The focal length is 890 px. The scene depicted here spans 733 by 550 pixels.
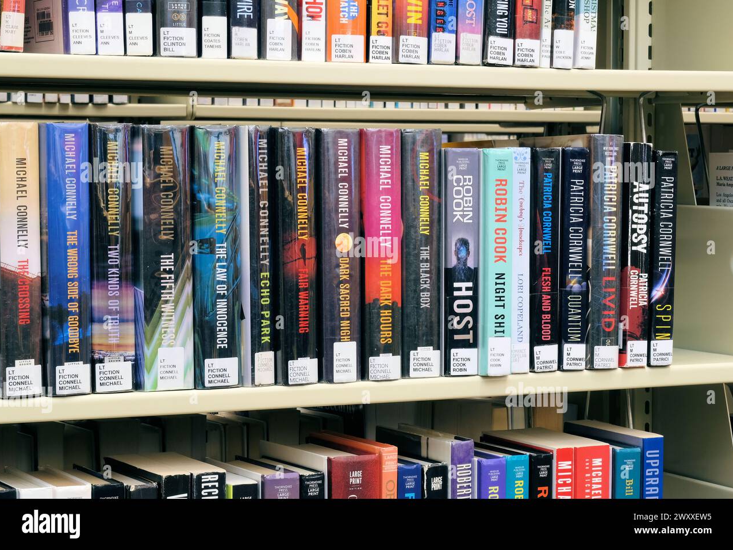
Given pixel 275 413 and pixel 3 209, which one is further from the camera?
pixel 275 413

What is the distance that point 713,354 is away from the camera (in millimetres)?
1422

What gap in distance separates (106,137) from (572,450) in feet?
2.52

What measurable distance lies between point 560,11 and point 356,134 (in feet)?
1.18

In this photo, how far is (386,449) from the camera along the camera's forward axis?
3.92ft

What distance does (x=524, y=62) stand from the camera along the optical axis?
1.22 meters

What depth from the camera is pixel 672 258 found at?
128 cm

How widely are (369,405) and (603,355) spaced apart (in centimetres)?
39

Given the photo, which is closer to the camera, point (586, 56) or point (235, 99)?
point (586, 56)

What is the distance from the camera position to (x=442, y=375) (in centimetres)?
119

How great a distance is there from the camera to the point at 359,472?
1180 millimetres

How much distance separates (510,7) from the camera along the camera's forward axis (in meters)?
1.21

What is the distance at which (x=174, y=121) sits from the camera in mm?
1866

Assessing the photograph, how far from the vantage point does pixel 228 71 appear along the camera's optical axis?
3.50 feet

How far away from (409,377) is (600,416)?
1.85ft

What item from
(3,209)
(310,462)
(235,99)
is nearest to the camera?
(3,209)

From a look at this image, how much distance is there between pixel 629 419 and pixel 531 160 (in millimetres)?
554

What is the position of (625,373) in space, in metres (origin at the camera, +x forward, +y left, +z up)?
(1.26, -0.37, -0.14)

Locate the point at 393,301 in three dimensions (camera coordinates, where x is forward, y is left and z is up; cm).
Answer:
(116, -4, -3)

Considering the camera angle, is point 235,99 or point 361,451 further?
point 235,99

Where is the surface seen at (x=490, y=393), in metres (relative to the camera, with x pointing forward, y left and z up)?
(1.19, -0.17, -0.16)

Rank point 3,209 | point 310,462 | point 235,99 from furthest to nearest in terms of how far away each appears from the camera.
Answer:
point 235,99
point 310,462
point 3,209
